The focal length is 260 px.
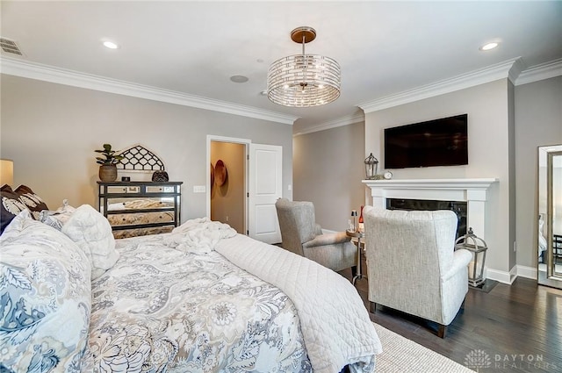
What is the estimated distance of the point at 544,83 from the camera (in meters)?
3.36

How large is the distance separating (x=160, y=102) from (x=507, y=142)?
496 centimetres

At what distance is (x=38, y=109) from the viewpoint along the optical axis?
3.30 meters

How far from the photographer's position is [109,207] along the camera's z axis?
3412 mm

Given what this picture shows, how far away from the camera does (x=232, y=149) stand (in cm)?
601

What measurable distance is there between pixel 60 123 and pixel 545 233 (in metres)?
6.43

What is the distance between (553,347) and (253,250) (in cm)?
239

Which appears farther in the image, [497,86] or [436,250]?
[497,86]

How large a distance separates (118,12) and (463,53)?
3588 millimetres

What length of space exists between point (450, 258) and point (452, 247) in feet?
0.28

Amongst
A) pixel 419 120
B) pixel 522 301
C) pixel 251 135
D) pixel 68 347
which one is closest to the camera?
pixel 68 347

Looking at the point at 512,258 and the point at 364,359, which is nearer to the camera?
the point at 364,359

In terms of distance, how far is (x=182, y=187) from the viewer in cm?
435

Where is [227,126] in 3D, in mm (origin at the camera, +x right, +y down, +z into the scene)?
(-998, -1121, 4883)

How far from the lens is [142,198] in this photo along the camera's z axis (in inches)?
143

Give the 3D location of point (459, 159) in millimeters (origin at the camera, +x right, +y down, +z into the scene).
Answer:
(2557, -390, 3721)

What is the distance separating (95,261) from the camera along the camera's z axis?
1507mm

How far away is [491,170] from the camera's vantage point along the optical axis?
11.3 ft

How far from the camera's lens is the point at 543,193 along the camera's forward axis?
3.31 m

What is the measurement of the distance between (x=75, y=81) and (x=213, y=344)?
4.09 meters

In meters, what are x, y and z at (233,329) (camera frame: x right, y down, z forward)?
(-0.19, 0.57, 1.04)

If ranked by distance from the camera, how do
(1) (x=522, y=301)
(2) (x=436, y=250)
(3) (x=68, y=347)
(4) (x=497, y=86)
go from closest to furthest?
(3) (x=68, y=347) → (2) (x=436, y=250) → (1) (x=522, y=301) → (4) (x=497, y=86)

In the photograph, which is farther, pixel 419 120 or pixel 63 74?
pixel 419 120
